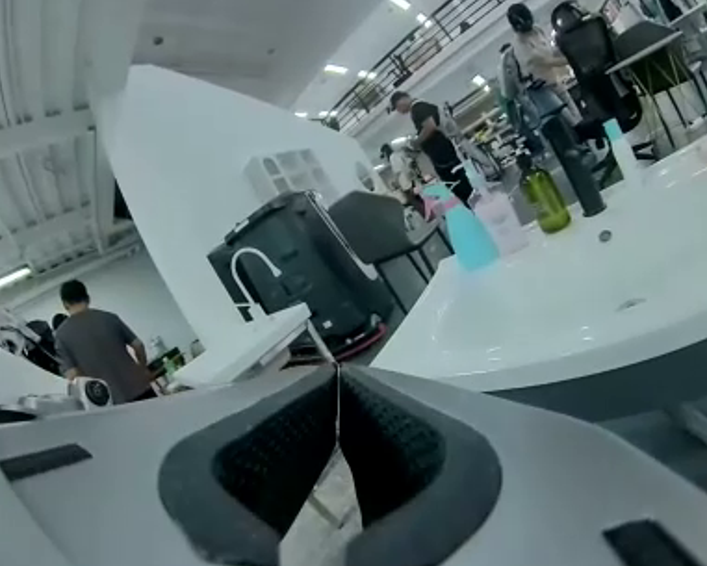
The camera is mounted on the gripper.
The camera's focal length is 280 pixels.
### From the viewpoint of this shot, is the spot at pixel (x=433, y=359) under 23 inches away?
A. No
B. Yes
B

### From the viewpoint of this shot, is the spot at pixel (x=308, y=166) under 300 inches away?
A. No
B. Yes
B

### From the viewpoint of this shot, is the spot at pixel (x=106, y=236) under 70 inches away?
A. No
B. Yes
A

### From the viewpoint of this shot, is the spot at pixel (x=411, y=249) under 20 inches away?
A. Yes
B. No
B

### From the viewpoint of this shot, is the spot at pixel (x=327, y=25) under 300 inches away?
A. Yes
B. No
A

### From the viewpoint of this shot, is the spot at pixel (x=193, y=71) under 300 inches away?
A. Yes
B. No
A

